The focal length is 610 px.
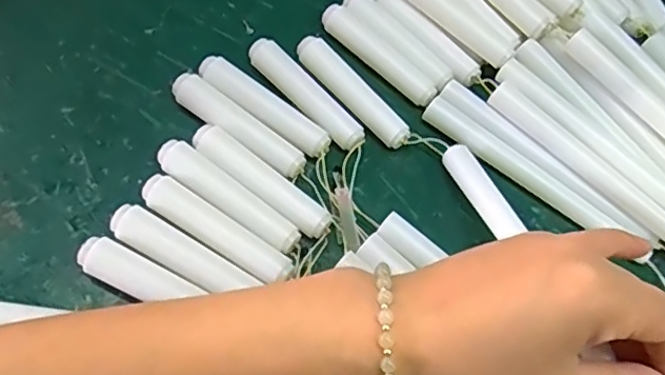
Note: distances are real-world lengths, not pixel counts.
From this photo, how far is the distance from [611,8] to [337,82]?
0.192 metres

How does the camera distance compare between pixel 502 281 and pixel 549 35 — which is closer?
pixel 502 281

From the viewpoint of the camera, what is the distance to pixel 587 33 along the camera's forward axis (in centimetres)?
36.3

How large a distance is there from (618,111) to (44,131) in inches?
13.25

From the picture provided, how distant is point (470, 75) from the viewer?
15.01 inches

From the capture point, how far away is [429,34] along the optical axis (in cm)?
38.7

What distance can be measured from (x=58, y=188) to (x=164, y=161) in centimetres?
6.0

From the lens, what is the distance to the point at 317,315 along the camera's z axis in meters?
0.227

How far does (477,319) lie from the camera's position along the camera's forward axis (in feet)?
0.705

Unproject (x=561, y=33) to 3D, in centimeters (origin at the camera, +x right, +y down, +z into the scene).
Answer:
(14.3, -9.7, 38.2)

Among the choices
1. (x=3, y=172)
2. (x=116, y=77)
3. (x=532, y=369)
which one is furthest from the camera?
(x=116, y=77)

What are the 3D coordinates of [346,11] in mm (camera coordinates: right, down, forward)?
(9, -113, 392)

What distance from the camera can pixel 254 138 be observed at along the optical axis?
0.342m

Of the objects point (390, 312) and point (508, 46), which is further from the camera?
point (508, 46)

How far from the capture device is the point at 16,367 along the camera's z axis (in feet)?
0.727

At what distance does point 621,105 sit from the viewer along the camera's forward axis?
0.365m

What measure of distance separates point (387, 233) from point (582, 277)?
0.130 m

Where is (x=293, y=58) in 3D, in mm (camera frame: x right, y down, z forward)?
(-24, -79, 375)

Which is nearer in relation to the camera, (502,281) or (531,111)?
(502,281)

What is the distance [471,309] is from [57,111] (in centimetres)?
26.8

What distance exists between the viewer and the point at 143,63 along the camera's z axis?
38.3cm

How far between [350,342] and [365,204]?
0.137 m

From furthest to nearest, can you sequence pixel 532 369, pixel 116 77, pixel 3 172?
pixel 116 77 > pixel 3 172 > pixel 532 369
